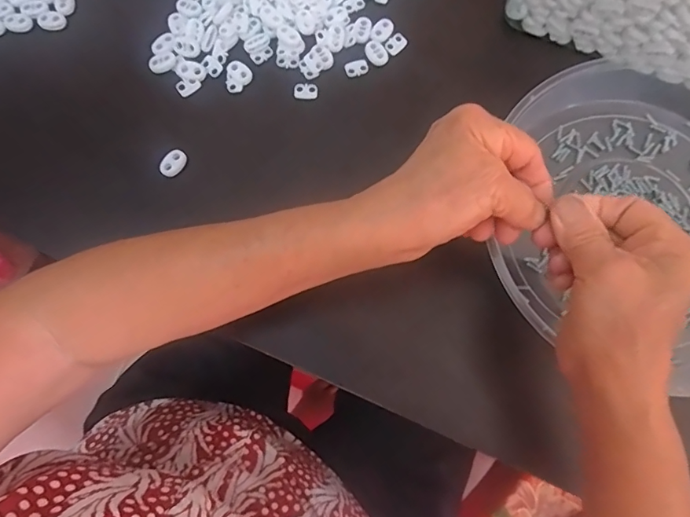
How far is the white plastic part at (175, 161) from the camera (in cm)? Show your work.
Opposite edges: (184, 152), (162, 174)
True size ≈ 2.4 cm
Size in pixels = √((184 − 162)² + (174 − 152)²) = 31 px
Focal length ≈ 460 px
Distance from the camera = focal length × true size / size in pixels = 460 × 2.4 / 31 = 35.6 cm
